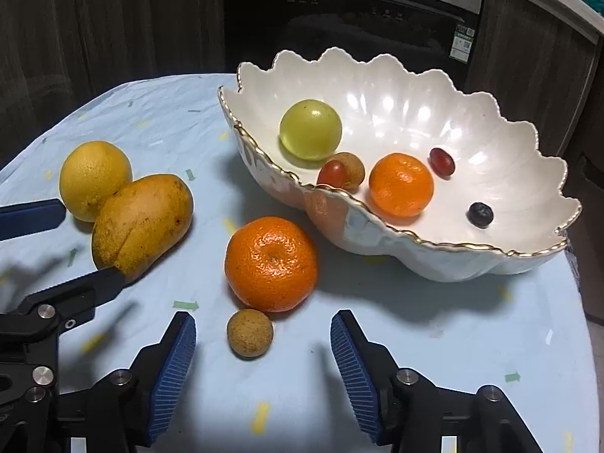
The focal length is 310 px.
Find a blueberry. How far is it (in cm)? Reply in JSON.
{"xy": [481, 214], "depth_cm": 18.6}
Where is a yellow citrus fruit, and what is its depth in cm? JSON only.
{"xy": [96, 169], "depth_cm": 16.7}
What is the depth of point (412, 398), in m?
0.065
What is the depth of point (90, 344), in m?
0.138
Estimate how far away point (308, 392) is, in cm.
12.7
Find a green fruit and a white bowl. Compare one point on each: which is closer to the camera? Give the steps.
Green fruit: at (309, 124), depth ≈ 20.8 cm
White bowl: at (389, 108), depth ≈ 28.8 cm
Depths: 20.8 < 28.8
Closer: green fruit
